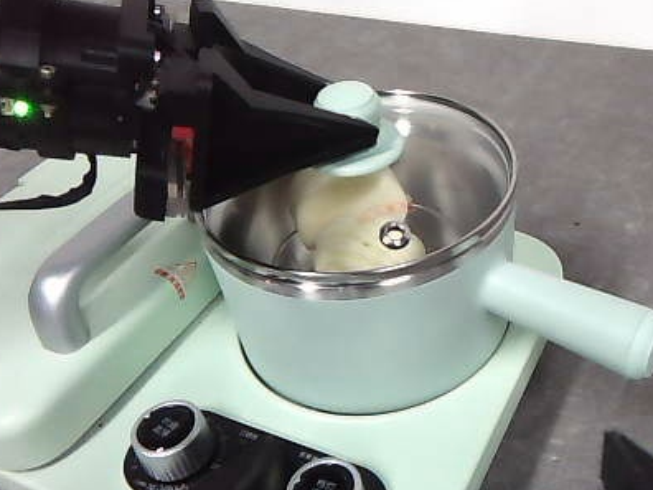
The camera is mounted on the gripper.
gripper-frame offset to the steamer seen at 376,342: Left by 28 millimeters, down by 74 millimeters, forward by 197 millimeters
